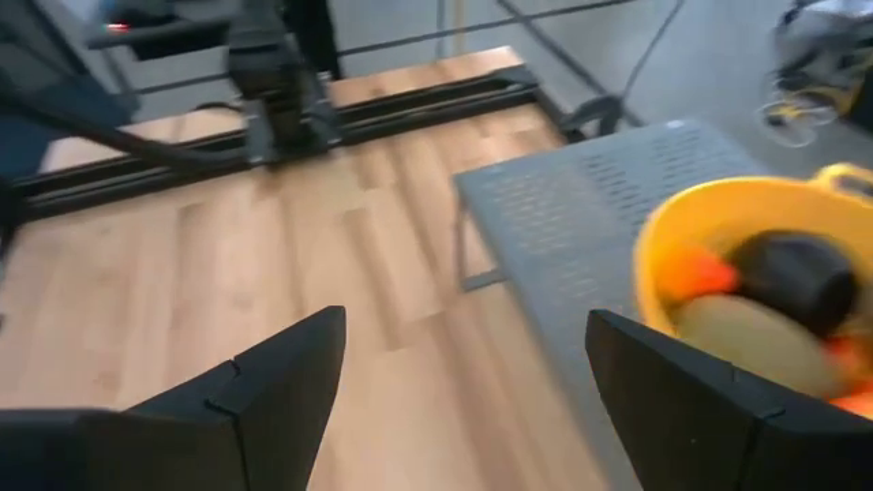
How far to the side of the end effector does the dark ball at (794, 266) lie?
right: 16.3 cm

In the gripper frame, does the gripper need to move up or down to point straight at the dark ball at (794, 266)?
down

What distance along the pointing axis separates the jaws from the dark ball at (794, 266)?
about 9.8 cm

